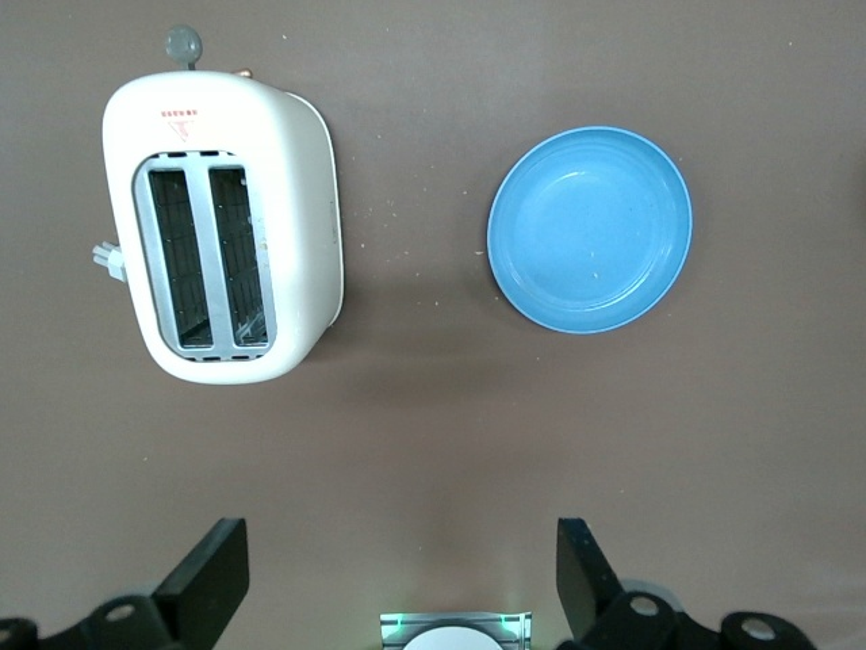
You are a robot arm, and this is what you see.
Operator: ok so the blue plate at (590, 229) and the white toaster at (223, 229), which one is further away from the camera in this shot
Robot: the blue plate
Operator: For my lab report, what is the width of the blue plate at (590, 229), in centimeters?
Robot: 19.8 centimeters
